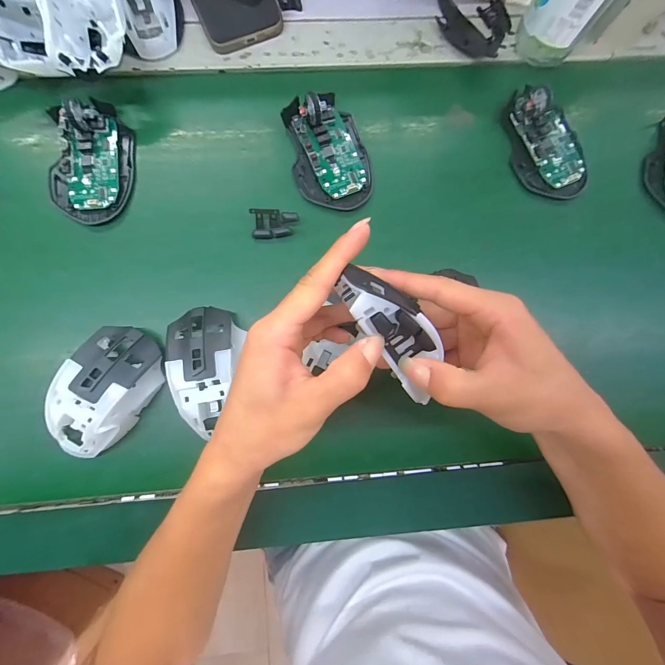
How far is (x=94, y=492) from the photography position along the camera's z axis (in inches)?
11.48

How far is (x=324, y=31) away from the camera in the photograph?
0.335 metres

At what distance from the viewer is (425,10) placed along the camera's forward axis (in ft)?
1.120

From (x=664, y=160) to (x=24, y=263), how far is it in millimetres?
625

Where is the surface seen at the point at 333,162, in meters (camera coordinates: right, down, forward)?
(0.001, -0.163, 0.316)

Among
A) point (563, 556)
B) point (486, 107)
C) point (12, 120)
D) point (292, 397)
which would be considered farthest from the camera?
point (563, 556)

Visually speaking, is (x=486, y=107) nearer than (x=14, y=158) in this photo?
No

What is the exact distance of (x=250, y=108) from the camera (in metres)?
0.398

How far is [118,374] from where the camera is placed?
0.269 meters

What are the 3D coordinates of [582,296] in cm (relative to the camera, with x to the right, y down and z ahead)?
(40.0, -5.8, 52.9)

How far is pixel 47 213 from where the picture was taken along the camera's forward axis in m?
0.303

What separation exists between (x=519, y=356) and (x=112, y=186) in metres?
0.363

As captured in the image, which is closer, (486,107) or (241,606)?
(486,107)

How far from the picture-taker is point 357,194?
1.048ft

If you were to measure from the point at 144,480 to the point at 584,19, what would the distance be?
0.558 meters

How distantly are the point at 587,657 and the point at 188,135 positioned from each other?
782 millimetres

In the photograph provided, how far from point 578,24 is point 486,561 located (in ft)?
1.794

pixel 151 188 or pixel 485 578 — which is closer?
pixel 151 188

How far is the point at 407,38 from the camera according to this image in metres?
0.339

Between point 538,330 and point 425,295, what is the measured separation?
6.8 centimetres

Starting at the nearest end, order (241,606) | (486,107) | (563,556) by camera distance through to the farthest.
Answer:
(486,107) → (563,556) → (241,606)

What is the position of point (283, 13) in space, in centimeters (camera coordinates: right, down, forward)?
(-4.9, -32.1, 33.3)

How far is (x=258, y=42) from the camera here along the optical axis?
328mm
